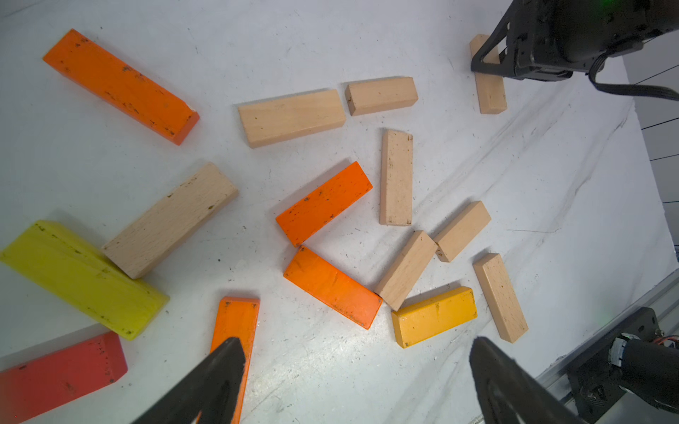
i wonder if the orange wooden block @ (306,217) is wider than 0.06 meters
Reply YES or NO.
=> NO.
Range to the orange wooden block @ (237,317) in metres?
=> Approx. 0.181 meters.
